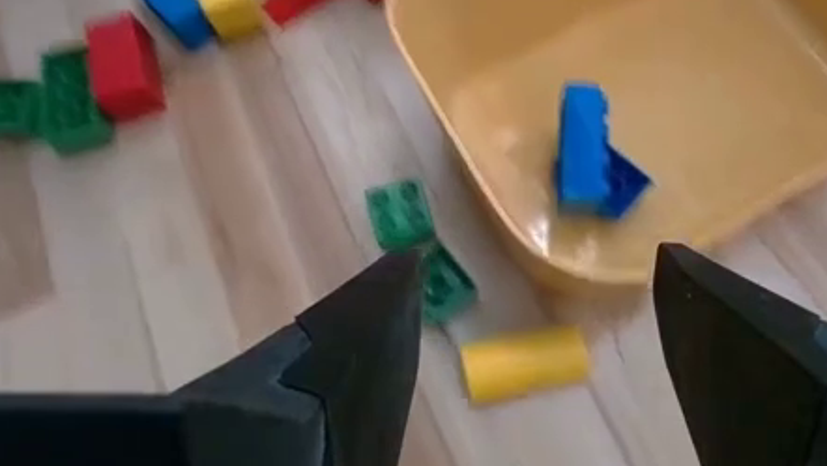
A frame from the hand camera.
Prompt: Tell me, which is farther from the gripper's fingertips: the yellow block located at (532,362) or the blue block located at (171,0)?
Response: The blue block.

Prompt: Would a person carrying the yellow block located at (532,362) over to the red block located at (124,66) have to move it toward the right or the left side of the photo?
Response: Left.

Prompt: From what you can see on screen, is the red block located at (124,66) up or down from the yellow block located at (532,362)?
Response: Up.

